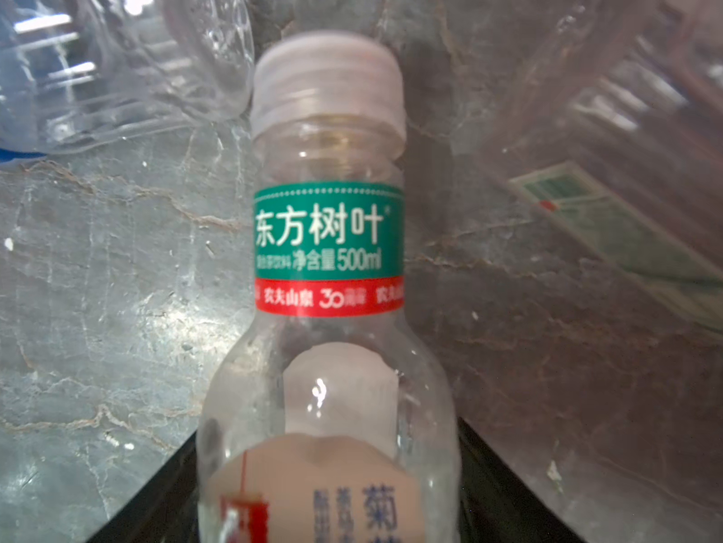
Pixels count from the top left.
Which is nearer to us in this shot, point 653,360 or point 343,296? point 343,296
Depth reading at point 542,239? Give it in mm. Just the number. 114
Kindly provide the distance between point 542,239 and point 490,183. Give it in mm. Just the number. 26
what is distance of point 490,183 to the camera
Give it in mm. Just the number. 112
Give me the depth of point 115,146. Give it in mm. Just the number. 109
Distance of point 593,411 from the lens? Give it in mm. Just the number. 121
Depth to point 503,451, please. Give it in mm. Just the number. 123
